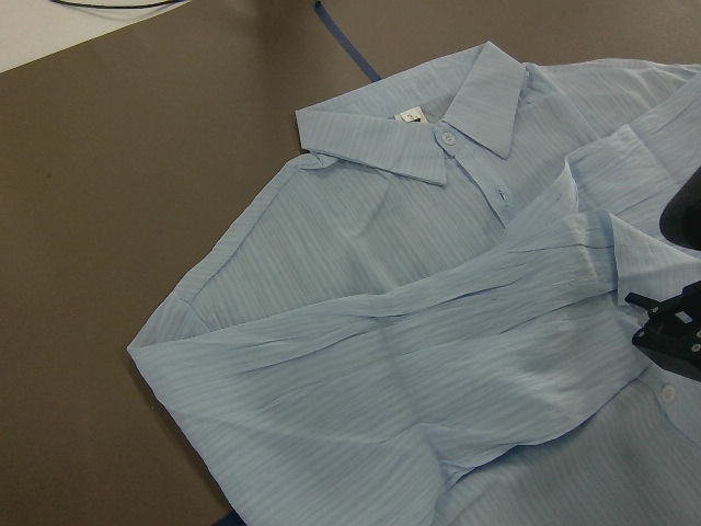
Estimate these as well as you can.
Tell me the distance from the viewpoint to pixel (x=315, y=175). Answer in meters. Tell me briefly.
The range from the camera to pixel (x=315, y=175) is 0.409 metres.

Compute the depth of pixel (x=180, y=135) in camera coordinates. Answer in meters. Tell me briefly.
Along the camera's viewing axis, pixel (x=180, y=135) is 0.414 metres out.

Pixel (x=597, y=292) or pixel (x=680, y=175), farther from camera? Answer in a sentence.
In terms of distance to the camera, between pixel (x=597, y=292) and pixel (x=680, y=175) the larger belongs to pixel (x=680, y=175).

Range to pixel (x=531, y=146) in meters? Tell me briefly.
From the lens, pixel (x=531, y=146) is about 0.444 metres away.

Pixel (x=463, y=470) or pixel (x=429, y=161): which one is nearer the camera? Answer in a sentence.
The nearer to the camera, of pixel (x=463, y=470) and pixel (x=429, y=161), is pixel (x=463, y=470).

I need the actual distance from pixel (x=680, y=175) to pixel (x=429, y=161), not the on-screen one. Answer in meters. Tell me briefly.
Pixel (x=680, y=175) and pixel (x=429, y=161) are 0.223 metres apart.

